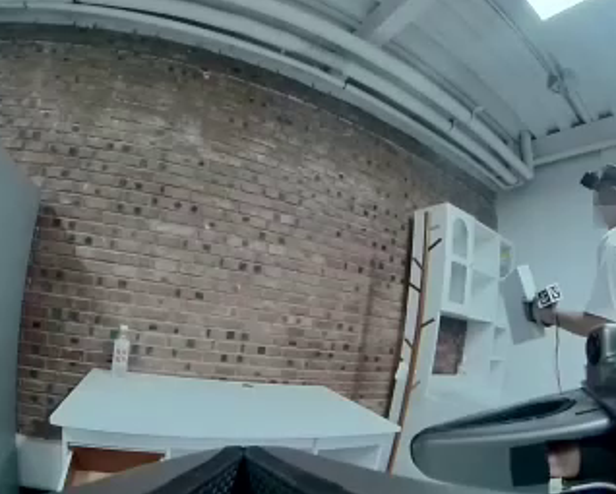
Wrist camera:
Prompt: Which one is farther, camera-wise: the surface at (411, 380) or the surface at (210, 419)?
A) the surface at (210, 419)
B) the surface at (411, 380)
Response: B

Prompt: I'd like to know the distance between the surface at (184, 167) and the surface at (411, 380).
A) 2.3 m
B) 1.5 m
C) 3.4 m
D) 5.1 m
Response: B

Prompt: Would you say the surface at (208, 198) lies more than 0.7 m from where the camera is?
A) No
B) Yes
Response: B

Prompt: What's the distance from my viewpoint to the surface at (184, 167)?
A) 0.8 m
B) 2.1 m
C) 1.3 m
D) 0.5 m
Response: C

Prompt: For this image, determine the depth of the surface at (460, 80).
A) 1.7 m
B) 3.4 m
C) 0.5 m
D) 0.9 m
Response: A

Prompt: Find the distance between the surface at (200, 400) and the camera.
A) 0.9 m
B) 0.5 m
C) 1.6 m
D) 2.9 m
Response: A

Prompt: Can you estimate how far the surface at (276, 372) is from the surface at (210, 419)?
A) 2.7 m
B) 1.4 m
C) 0.7 m
D) 0.3 m
Response: C

Prompt: Tell me how far into the scene the surface at (276, 372) sits, measured from the camera.
A) 1.4 m
B) 2.0 m
C) 2.9 m
Response: A

